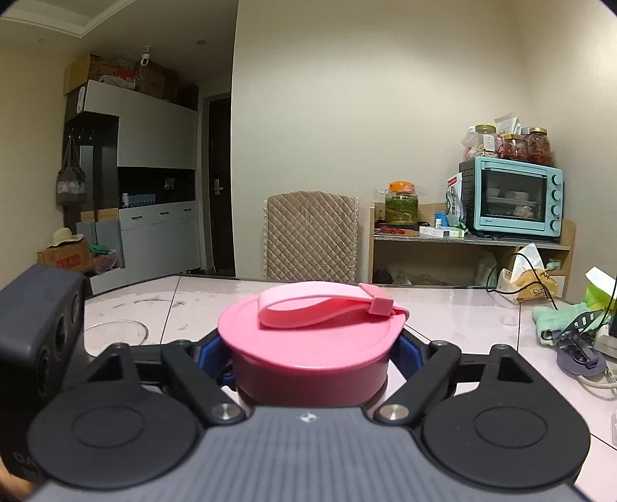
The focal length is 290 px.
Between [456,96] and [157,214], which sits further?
[157,214]

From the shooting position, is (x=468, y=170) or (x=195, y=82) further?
(x=195, y=82)

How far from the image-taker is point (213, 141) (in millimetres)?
2948

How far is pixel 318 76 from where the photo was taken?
122.9 centimetres

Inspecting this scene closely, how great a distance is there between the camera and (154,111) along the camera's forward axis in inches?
84.92

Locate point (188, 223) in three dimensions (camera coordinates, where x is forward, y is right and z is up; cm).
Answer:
(289.2, -130.9, 40.3)

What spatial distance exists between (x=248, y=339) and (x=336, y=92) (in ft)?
4.635

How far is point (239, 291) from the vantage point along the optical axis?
596 mm

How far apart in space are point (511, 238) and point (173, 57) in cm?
289.8

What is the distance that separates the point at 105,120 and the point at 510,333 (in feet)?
8.945

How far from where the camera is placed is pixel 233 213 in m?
1.494

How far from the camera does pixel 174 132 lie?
248.6 centimetres

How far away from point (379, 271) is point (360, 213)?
293 mm

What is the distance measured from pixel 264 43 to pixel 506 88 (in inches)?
51.39

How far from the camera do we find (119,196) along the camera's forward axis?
1993 mm

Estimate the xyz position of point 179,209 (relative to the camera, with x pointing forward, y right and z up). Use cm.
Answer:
(273.4, -135.0, 53.5)

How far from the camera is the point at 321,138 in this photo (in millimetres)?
1299

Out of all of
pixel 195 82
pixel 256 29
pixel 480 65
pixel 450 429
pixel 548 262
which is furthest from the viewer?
pixel 195 82

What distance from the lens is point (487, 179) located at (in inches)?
36.25

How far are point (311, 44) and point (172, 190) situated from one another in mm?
2270

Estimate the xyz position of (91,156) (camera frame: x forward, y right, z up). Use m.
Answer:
(1.831, -1.900, 0.903)

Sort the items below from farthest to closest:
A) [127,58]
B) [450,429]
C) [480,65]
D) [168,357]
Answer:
[127,58]
[480,65]
[168,357]
[450,429]

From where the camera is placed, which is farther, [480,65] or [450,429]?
[480,65]
